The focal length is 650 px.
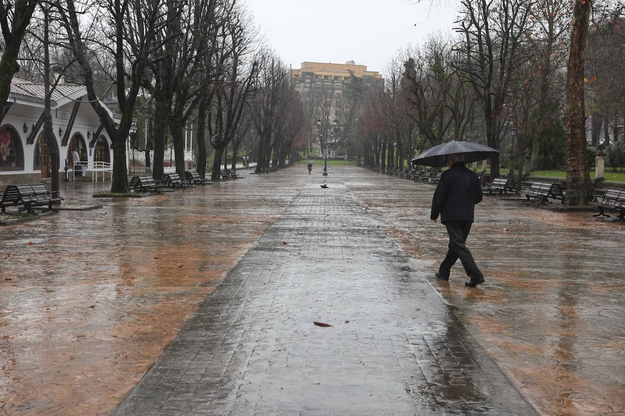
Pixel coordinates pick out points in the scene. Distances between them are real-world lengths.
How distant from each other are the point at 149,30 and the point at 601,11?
14996mm

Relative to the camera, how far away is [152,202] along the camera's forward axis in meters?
22.8

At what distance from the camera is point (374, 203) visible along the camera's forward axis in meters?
24.4

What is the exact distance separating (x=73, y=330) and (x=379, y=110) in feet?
212

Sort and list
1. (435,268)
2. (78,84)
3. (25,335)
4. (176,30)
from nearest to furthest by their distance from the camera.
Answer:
(25,335) → (435,268) → (176,30) → (78,84)

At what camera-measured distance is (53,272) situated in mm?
8908

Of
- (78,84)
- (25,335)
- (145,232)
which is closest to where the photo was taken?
(25,335)

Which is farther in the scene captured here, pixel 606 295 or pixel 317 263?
pixel 317 263

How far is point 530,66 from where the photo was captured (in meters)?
32.6

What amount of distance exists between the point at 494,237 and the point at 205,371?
1011cm

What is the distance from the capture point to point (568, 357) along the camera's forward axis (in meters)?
5.30

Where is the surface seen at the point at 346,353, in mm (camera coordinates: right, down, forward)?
(276, 1176, 5252)

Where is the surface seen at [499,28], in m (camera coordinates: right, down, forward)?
(10.42, -10.00, 36.06)

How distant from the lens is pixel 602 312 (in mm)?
6896

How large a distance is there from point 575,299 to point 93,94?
801 inches

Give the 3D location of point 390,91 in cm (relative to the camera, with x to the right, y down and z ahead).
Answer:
(806, -1202, 6661)

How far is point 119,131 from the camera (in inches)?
972

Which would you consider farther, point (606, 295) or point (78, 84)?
point (78, 84)

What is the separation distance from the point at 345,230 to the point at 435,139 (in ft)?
111

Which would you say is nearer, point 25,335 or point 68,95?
point 25,335

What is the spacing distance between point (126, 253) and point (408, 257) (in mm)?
4685

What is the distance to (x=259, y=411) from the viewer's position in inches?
159

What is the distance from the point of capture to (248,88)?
45.1 meters
